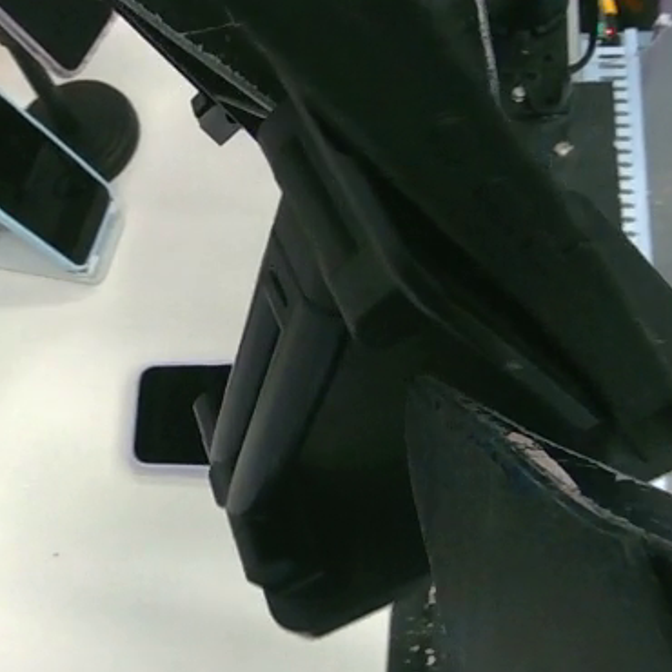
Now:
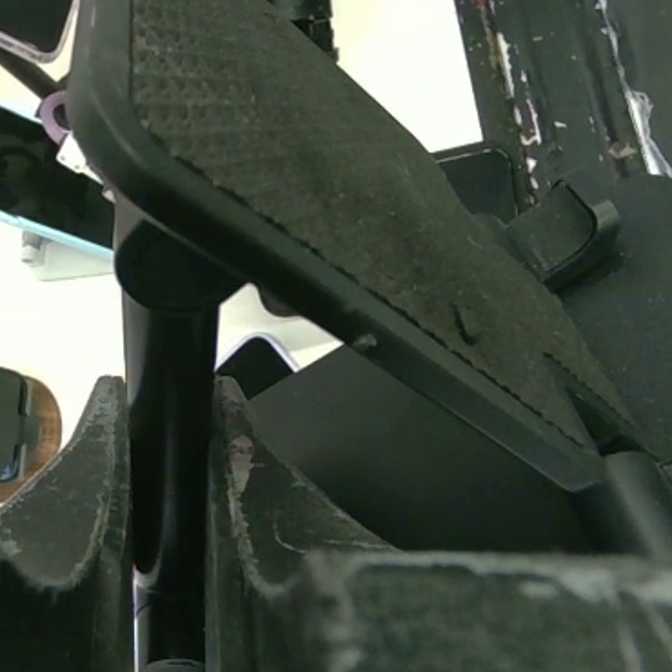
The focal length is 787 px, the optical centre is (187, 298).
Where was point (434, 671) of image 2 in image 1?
on the gripper
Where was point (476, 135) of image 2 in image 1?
hidden
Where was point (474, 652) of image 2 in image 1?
on the gripper
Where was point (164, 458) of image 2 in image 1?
on the gripper
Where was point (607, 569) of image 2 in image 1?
on the gripper
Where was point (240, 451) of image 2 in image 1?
on the gripper
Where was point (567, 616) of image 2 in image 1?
on the gripper
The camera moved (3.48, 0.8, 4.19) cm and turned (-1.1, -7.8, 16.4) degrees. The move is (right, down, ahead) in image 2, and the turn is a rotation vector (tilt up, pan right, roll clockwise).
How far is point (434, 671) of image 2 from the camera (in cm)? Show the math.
Same point in image 1: it moves with the camera, so can't triangulate
Depth ≈ 3.1 cm
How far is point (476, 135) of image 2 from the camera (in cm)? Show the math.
Same point in image 1: hidden, so can't triangulate
Depth ≈ 48.3 cm
